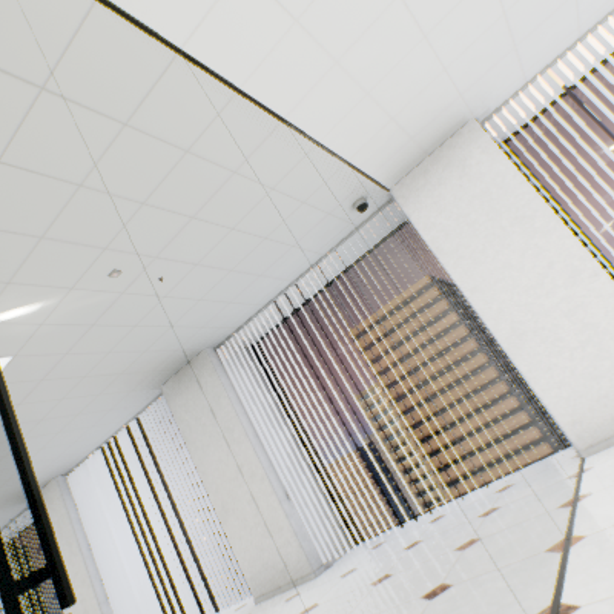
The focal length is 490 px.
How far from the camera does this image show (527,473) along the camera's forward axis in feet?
16.0

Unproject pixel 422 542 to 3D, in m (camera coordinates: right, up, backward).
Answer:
(0.98, -2.03, -4.24)

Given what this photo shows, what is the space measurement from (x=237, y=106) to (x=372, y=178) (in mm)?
1979

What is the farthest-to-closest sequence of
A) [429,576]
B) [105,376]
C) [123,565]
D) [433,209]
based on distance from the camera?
[123,565] → [105,376] → [433,209] → [429,576]

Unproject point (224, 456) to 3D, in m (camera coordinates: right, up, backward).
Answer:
(-1.06, -1.90, -6.07)

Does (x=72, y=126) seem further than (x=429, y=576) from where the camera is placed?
No

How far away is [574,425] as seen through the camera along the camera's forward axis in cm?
426

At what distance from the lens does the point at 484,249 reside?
15.4 feet

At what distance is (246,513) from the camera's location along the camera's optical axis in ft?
19.3

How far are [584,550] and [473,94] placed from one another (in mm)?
3653

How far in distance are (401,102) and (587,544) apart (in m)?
3.22

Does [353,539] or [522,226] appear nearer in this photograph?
[522,226]

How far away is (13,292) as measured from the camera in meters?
3.45

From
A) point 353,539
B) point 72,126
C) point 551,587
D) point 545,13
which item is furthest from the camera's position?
point 353,539

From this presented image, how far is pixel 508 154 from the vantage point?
5.54 metres

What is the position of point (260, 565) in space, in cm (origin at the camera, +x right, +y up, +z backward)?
(-58, -310, -573)

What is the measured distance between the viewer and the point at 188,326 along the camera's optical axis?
547 centimetres

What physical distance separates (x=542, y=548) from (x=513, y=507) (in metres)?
1.30

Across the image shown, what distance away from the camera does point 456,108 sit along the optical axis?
14.8 ft

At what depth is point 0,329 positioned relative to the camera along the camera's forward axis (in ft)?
12.2

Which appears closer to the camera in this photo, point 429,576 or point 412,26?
point 429,576

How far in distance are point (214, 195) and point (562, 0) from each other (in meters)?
3.02

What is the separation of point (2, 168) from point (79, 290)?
1.44 meters
